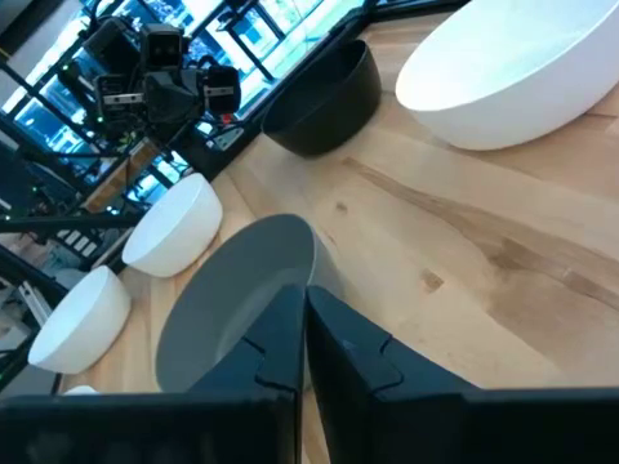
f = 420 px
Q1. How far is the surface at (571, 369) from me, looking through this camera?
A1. 19.2 cm

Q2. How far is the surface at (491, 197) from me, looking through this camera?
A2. 28.5 cm

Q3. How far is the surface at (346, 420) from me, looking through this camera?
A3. 7.4 cm

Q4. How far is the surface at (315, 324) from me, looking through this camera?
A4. 9.0 cm

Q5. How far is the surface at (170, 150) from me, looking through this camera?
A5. 68.4 cm

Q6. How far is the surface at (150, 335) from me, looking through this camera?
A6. 48.2 cm

